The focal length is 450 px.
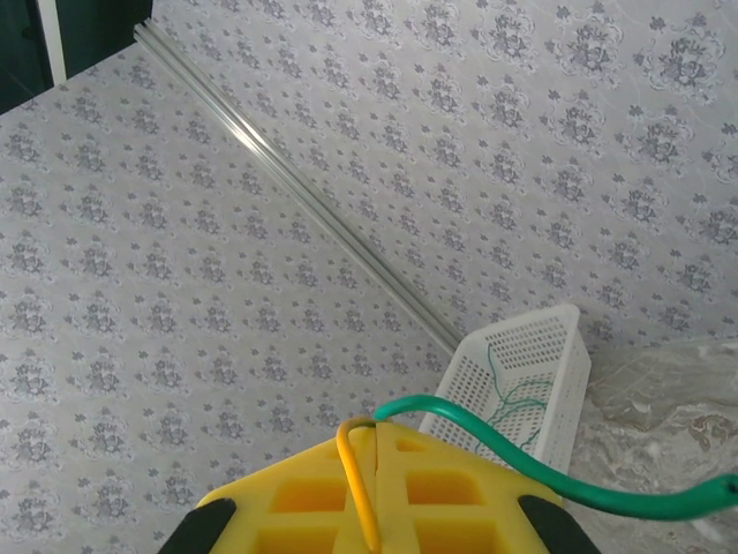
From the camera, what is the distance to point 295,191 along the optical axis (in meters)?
0.878

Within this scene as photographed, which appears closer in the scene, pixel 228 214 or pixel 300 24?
pixel 300 24

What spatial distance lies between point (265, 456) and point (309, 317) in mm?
249

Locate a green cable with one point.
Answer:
(552,476)

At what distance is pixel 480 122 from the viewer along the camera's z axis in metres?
0.591

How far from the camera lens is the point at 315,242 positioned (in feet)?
2.909

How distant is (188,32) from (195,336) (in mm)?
522

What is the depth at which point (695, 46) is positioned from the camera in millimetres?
415

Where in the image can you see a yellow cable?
[360,485]

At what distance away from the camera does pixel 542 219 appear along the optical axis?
64.6 centimetres

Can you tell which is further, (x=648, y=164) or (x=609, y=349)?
(x=609, y=349)

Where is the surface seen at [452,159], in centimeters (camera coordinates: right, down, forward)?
(12.0, -17.2, 65.8)

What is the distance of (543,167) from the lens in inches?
23.10

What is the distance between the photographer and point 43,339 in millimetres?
629

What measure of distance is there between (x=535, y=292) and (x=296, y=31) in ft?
1.817

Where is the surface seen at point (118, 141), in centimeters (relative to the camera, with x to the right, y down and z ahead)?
(-42.1, -22.7, 74.4)

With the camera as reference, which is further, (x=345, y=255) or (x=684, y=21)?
(x=345, y=255)

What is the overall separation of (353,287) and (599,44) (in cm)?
58.4

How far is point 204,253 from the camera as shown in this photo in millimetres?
773
